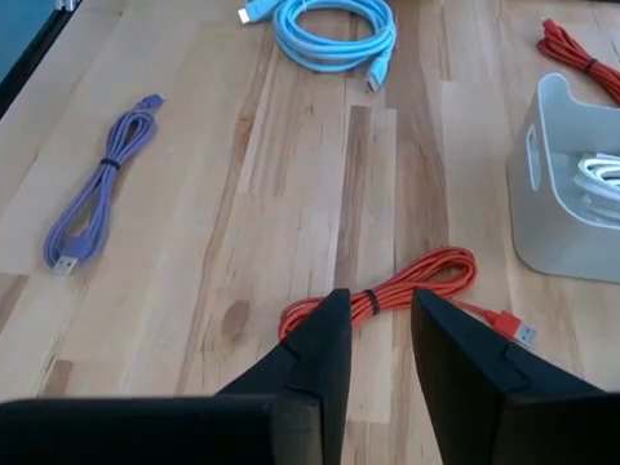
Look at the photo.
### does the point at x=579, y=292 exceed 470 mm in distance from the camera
No

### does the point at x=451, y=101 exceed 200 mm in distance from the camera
Yes

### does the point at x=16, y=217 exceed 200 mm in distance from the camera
Yes

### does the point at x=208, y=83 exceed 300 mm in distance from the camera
Yes

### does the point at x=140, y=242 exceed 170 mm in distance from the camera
Yes

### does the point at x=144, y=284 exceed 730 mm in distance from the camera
No

